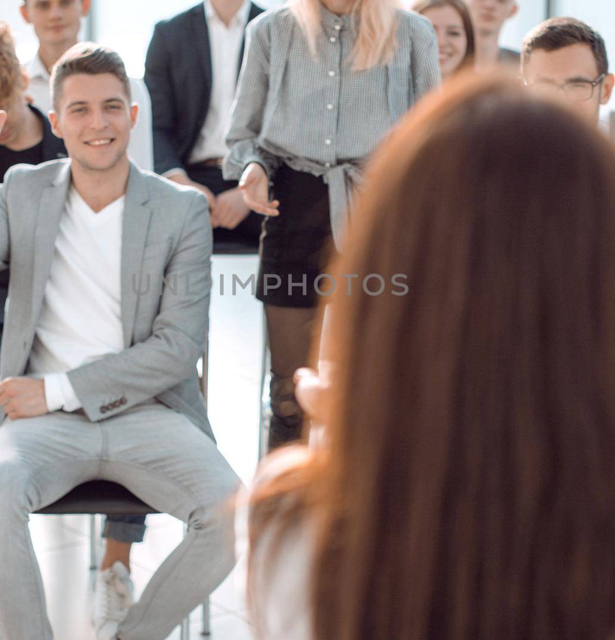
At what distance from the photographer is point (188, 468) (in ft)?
8.43

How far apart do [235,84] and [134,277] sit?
1.58m

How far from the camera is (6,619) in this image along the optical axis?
240 cm

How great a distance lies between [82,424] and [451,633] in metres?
1.91

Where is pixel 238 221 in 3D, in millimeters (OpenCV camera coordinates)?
(-200, -286, 3727)

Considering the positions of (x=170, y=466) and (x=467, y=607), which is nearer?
(x=467, y=607)

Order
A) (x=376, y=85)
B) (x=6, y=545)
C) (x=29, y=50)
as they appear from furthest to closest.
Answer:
(x=29, y=50)
(x=376, y=85)
(x=6, y=545)

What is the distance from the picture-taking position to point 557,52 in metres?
2.88

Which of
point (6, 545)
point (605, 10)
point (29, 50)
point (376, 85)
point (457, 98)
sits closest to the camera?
point (457, 98)

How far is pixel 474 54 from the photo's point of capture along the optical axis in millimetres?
4054

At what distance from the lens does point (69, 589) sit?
315cm

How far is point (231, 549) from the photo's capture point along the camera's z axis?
2.53 meters

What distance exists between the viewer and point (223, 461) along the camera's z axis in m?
2.63

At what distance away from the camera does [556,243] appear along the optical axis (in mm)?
765

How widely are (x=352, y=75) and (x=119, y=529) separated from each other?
4.03ft

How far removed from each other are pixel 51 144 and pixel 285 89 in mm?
619

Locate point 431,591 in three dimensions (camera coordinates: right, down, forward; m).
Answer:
(0.08, 0.17, 0.80)

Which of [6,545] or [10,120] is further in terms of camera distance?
[10,120]

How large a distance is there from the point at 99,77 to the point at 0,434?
0.81 meters

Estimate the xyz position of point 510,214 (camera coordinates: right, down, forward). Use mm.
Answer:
(121, -63, 768)

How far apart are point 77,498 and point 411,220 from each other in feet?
6.20

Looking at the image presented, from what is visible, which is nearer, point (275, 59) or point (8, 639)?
point (8, 639)

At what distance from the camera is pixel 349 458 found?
82 cm
